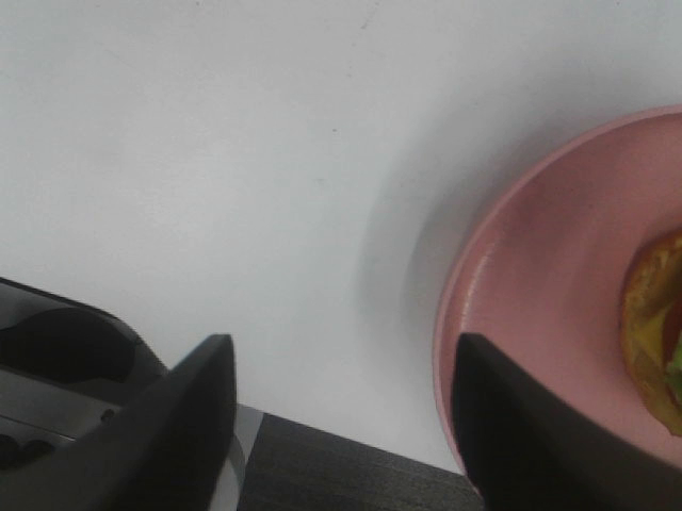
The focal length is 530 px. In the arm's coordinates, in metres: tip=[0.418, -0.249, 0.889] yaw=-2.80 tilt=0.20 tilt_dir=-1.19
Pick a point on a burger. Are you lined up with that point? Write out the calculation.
Burger: at (652, 331)
Going straight down, the gripper lands at: (337, 253)
Gap right in the picture ≈ 0.145 m
Gap up in the picture ≈ -0.033 m
Picture right, in the arm's axes = (cos(yaw), sin(yaw)) = (cos(-2.80), sin(-2.80)) = (-0.942, -0.335)
Picture up, in the arm's axes = (-sin(yaw), cos(yaw)) = (0.335, -0.942)
Move = gap right · picture right + gap up · picture up = 0.145 · (-0.942, -0.335) + (-0.033) · (0.335, -0.942) = (-0.148, -0.017) m
New position = tip + move = (0.418, -0.249) + (-0.148, -0.017) = (0.270, -0.266) m
Distance to move = √((-0.148)² + (-0.017)²) = 0.149 m
Lined up (within 0.02 m)? 0.149 ≥ 0.02, so no
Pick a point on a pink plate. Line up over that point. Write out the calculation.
Pink plate: at (533, 267)
Going straight down, the gripper lands at: (337, 253)
Gap right in the picture ≈ 0.093 m
Gap up in the picture ≈ -0.005 m
Picture right, in the arm's axes = (cos(yaw), sin(yaw)) = (cos(-2.80), sin(-2.80)) = (-0.942, -0.335)
Picture up, in the arm's axes = (-sin(yaw), cos(yaw)) = (0.335, -0.942)
Move = gap right · picture right + gap up · picture up = 0.093 · (-0.942, -0.335) + (-0.005) · (0.335, -0.942) = (-0.089, -0.026) m
New position = tip + move = (0.418, -0.249) + (-0.089, -0.026) = (0.329, -0.275) m
Distance to move = √((-0.089)² + (-0.026)²) = 0.093 m
Already lined up (within 0.02 m)? 0.093 ≥ 0.02, so no
